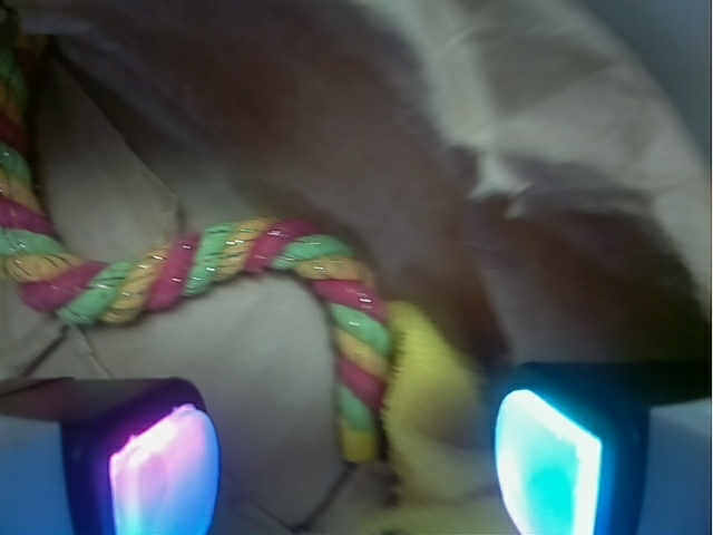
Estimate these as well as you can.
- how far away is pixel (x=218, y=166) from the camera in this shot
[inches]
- 5.0 in
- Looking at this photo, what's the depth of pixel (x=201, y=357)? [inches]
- 4.7 in
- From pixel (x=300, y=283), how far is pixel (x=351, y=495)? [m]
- 0.077 m
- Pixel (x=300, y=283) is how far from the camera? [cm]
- 13.1 cm
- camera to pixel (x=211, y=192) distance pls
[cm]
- 12.6 cm
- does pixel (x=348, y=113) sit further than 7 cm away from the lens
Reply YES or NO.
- YES
